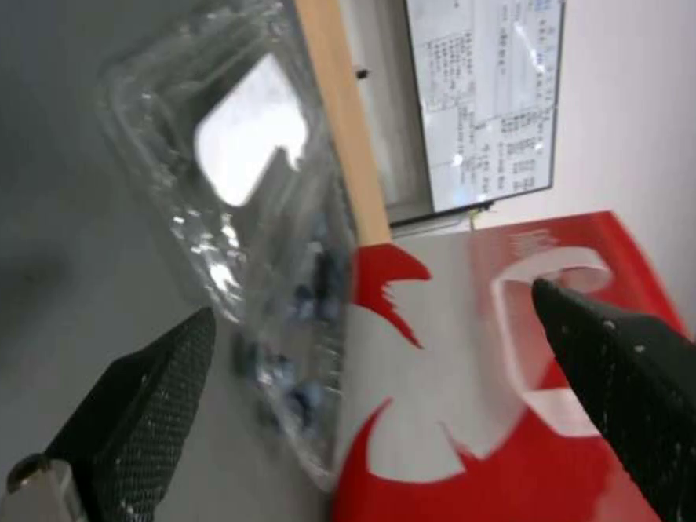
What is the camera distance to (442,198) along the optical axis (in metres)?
3.134

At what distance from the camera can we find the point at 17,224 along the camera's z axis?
107 mm

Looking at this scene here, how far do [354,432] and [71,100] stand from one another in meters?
0.282

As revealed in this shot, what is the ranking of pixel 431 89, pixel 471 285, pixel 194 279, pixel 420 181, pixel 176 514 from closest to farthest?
1. pixel 176 514
2. pixel 194 279
3. pixel 471 285
4. pixel 431 89
5. pixel 420 181

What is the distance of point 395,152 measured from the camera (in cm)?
321.1

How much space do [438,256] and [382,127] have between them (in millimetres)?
2785

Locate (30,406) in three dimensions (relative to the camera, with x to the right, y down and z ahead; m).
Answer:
(-0.089, 0.031, 0.104)

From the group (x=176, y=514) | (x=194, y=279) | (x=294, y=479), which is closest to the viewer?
(x=176, y=514)

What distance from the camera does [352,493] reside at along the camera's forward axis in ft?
1.026

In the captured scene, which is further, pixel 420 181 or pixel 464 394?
pixel 420 181

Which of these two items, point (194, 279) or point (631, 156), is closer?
point (194, 279)

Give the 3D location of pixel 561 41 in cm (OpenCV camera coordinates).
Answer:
(127.7, -98.5, 233.9)

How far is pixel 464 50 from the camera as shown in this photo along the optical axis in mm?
2409

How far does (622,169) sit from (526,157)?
674 mm

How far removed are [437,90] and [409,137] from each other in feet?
1.793

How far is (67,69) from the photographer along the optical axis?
12.8cm

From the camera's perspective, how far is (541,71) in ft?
8.032

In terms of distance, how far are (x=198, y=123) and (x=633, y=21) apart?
2.873 metres

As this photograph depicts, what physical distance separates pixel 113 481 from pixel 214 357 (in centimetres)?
12.4

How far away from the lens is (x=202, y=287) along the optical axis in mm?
184

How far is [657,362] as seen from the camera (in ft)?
0.257

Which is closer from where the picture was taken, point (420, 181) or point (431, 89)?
point (431, 89)

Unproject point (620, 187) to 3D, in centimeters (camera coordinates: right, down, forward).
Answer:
(199.4, -40.4, 285.2)
